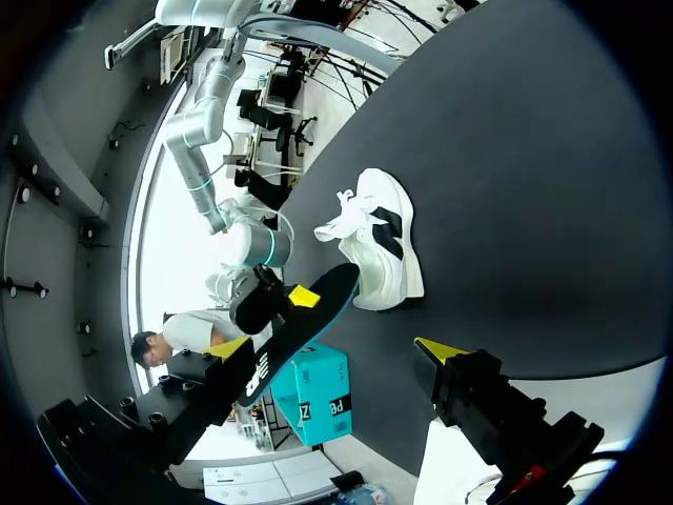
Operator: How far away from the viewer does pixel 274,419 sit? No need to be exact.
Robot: Roughly 2.92 m
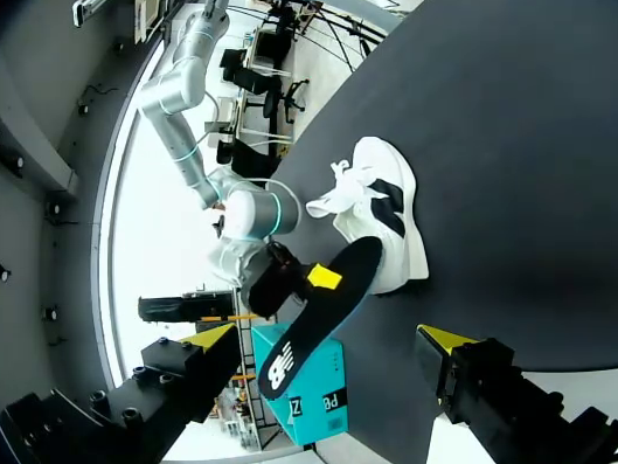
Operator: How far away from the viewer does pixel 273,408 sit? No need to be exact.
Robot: Roughly 0.68 m
